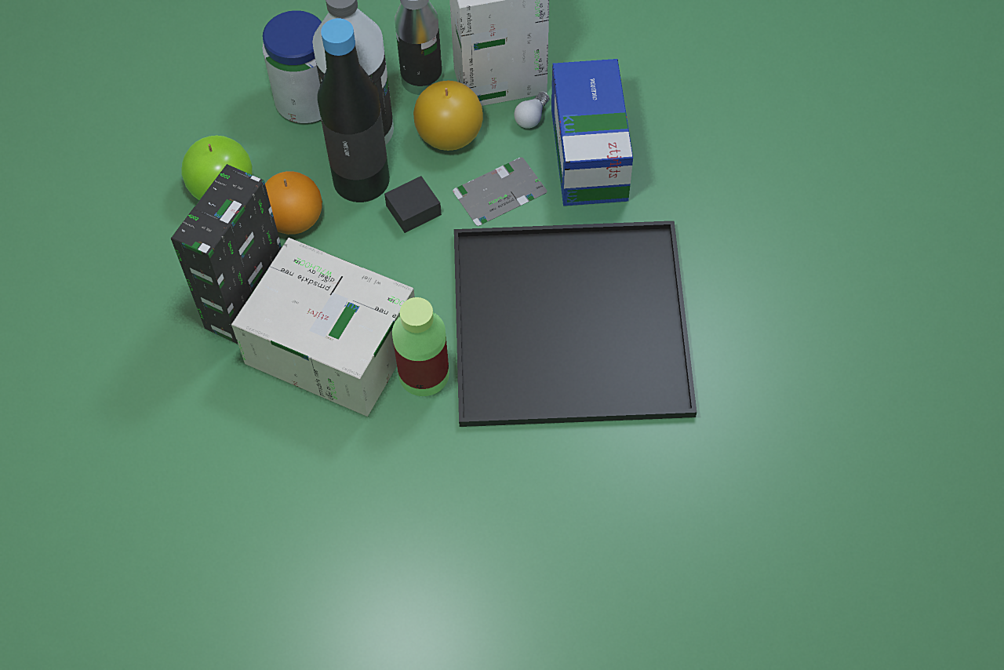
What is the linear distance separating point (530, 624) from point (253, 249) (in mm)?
436

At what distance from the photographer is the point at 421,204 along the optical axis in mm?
1490

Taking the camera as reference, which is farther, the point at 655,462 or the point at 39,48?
the point at 39,48

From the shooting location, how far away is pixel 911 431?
1.379 meters

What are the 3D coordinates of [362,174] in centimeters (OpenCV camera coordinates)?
(-14.2, -16.4, 147.8)

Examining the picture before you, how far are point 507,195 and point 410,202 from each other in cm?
10.4

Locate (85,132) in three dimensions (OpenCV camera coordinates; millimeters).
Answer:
(-452, -219, 1569)

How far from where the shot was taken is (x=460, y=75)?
1.553 metres

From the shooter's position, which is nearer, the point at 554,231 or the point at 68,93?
the point at 554,231

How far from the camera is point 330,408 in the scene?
139.9 cm

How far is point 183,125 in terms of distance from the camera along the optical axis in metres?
1.573

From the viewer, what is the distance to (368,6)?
5.430ft

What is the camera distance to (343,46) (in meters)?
1.332

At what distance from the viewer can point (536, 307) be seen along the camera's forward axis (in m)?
1.449

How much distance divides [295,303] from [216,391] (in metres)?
0.126

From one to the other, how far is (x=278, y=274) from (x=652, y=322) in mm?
370

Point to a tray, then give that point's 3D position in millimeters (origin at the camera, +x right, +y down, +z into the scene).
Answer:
(571, 325), at (69, -10, 1438)

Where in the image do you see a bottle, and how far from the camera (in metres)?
[351, 118], 1.399 metres

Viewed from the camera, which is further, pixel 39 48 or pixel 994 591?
pixel 39 48
